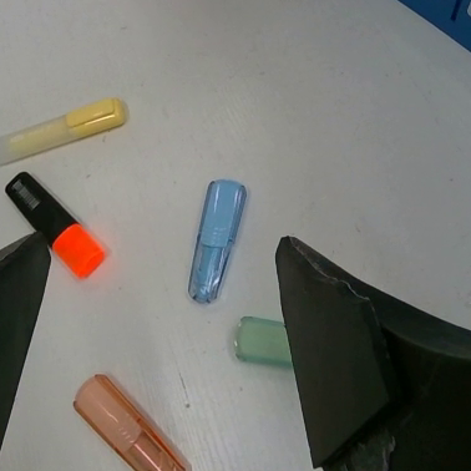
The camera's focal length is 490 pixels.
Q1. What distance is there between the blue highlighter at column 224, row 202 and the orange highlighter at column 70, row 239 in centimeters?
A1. 11.4 centimeters

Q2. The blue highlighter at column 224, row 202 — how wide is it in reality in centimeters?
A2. 2.4 centimeters

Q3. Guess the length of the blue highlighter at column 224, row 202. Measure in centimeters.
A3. 8.5 centimeters

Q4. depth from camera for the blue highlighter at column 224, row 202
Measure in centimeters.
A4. 33.4 centimeters

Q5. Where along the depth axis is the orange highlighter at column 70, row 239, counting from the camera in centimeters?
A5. 35.0 centimeters

